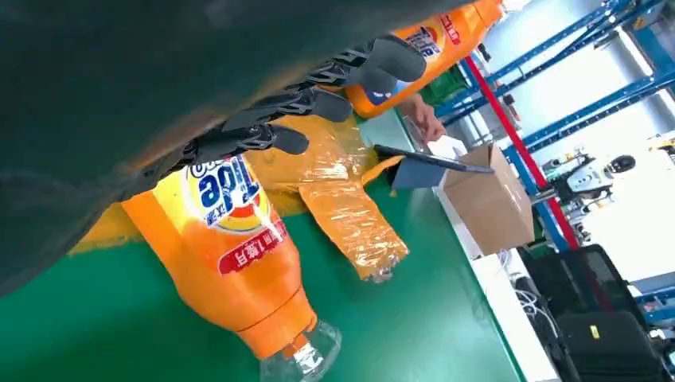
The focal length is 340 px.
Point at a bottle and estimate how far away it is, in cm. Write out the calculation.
Pixel: (207, 220)
Edge pixels: (192, 308), (293, 245)
Size in the image = sqrt((293 - 192)^2 + (308 - 245)^2) = 119 px
Real size ≈ 7.2 cm
Depth = focal length * real size / size in the image = 340 * 7.2 / 119 = 20.6 cm
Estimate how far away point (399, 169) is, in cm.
52.6
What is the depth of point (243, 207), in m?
0.210
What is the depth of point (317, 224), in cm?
36.8
